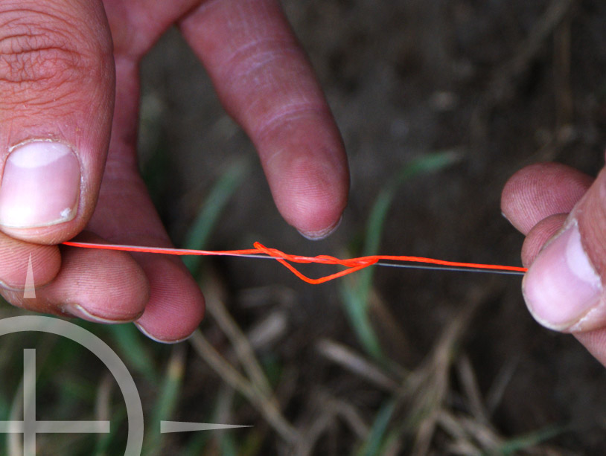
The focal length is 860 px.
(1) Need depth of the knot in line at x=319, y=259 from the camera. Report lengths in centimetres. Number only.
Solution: 17.5
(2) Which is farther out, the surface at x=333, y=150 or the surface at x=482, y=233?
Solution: surface at x=482, y=233
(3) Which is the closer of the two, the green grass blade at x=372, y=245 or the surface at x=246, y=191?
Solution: green grass blade at x=372, y=245
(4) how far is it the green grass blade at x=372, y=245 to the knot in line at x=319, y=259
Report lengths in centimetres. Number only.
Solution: 4.1
